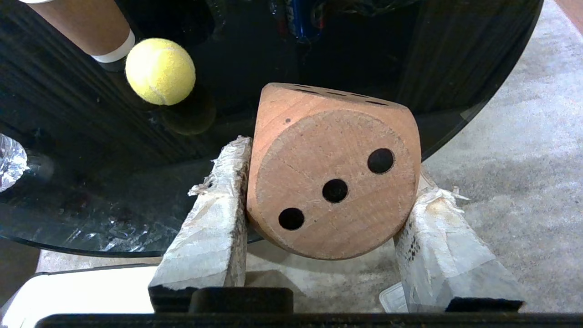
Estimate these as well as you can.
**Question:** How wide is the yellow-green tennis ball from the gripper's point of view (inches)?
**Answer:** 2.6 in

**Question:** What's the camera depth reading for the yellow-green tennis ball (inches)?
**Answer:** 10.9 in

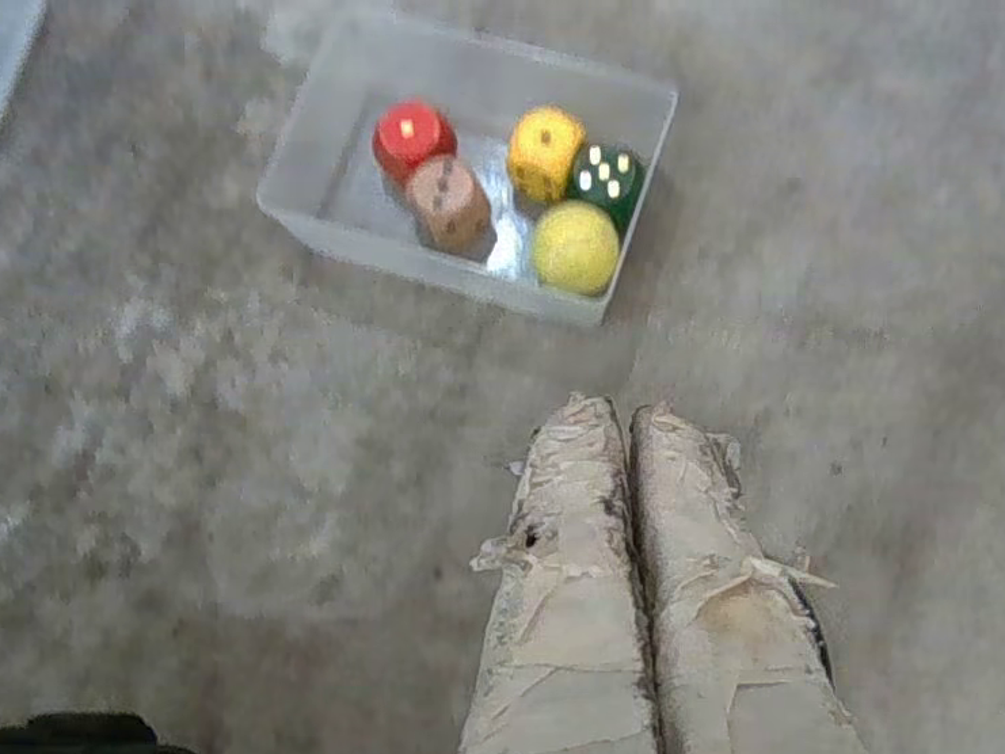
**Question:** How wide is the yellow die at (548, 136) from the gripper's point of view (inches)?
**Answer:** 1.9 in

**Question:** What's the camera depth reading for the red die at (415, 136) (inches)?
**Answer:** 25.4 in

